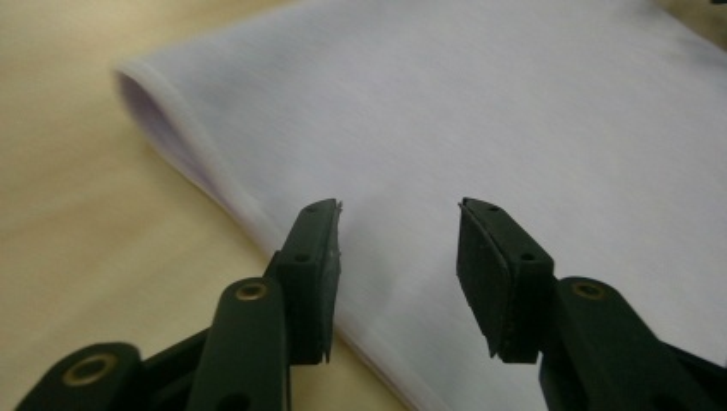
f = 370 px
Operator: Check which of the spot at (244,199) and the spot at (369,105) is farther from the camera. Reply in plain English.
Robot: As for the spot at (244,199) and the spot at (369,105), the farther away is the spot at (369,105).
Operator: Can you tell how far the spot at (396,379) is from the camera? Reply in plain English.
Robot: The camera is separated from the spot at (396,379) by 0.118 m.
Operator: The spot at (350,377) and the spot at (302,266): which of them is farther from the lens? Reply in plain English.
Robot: Between the spot at (302,266) and the spot at (350,377), the one that lies farther from the camera is the spot at (350,377).
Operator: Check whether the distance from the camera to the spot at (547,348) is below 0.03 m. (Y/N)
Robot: N
